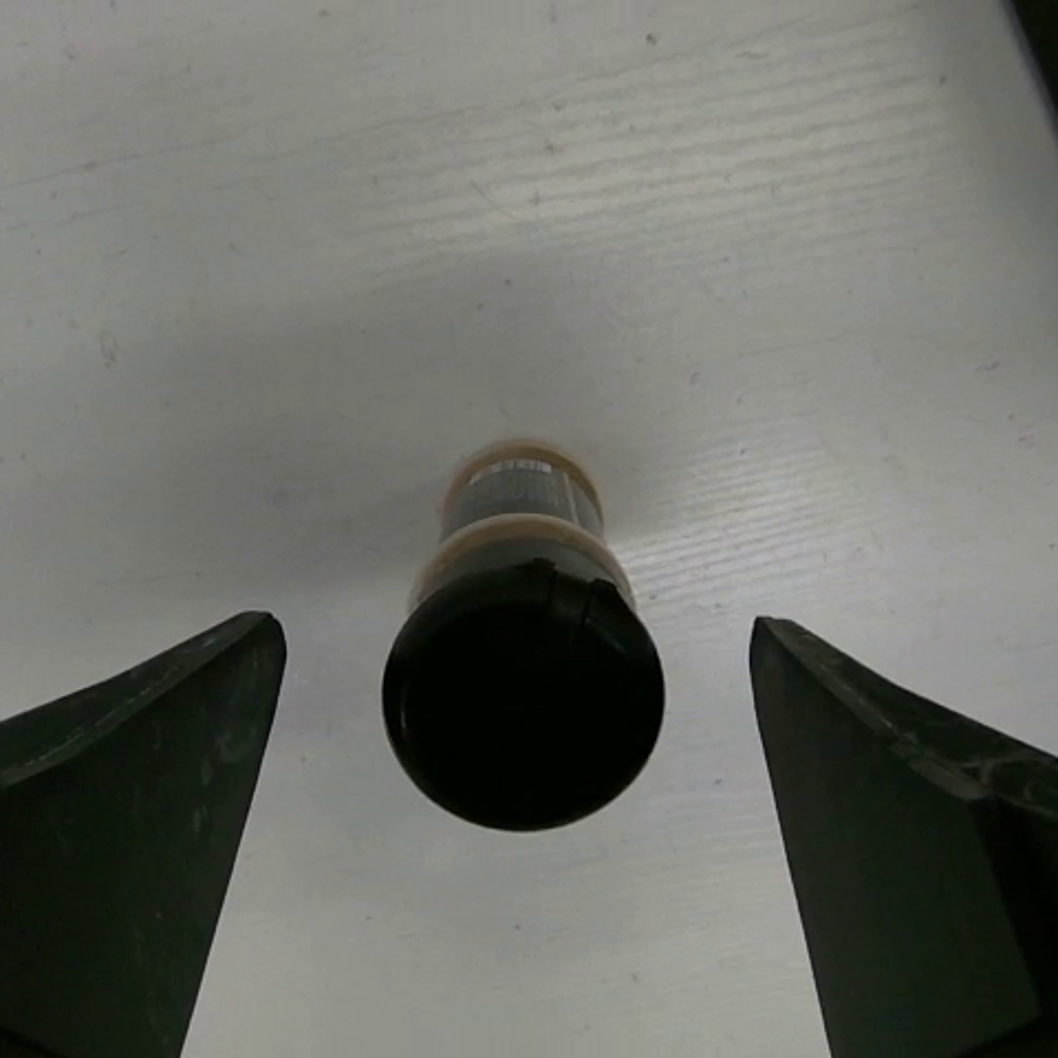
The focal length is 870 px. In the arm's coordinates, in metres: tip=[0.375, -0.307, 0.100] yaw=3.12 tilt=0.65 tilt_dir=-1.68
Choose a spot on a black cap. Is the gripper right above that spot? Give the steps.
Black cap: at (523, 677)
Spot straight below the gripper: (512, 634)
Gap right in the picture ≈ 0.002 m
Gap up in the picture ≈ 0.003 m
Picture right, in the arm's axes = (cos(yaw), sin(yaw)) = (cos(3.12), sin(3.12)) = (-1.000, 0.022)
Picture up, in the arm's axes = (-sin(yaw), cos(yaw)) = (-0.022, -1.000)
Move = gap right × picture right + gap up × picture up = 0.002 × (-1.000, 0.022) + 0.003 × (-0.022, -1.000) = (-0.002, -0.003) m
Target = tip + move = (0.375, -0.307) + (-0.002, -0.003) = (0.373, -0.310) m
Distance to move = √((-0.002)² + (-0.003)²) = 0.004 m
Lined up (within 0.02 m)? 0.004 < 0.02, so yes
